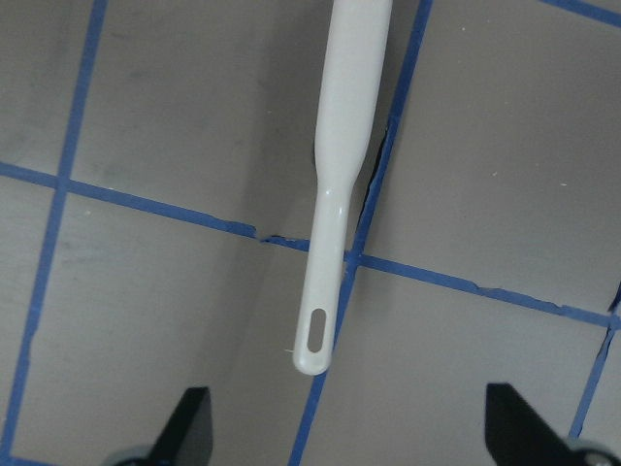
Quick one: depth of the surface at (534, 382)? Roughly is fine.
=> 16 in
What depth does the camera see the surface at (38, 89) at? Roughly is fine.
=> 13 in
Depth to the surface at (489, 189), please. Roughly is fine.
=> 15 in
